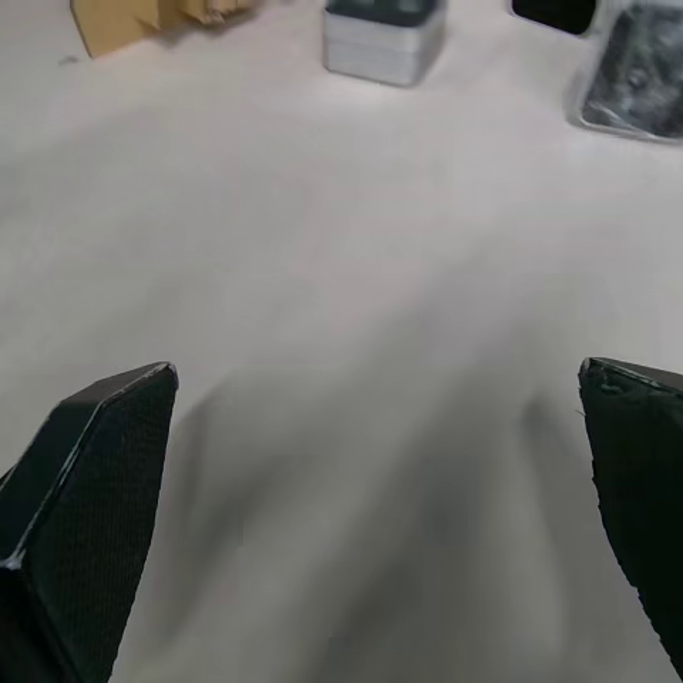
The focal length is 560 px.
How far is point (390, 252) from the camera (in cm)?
16.4
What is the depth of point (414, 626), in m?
0.100
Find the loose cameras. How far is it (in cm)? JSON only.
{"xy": [384, 37], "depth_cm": 21.5}
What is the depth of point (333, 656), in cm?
9.8
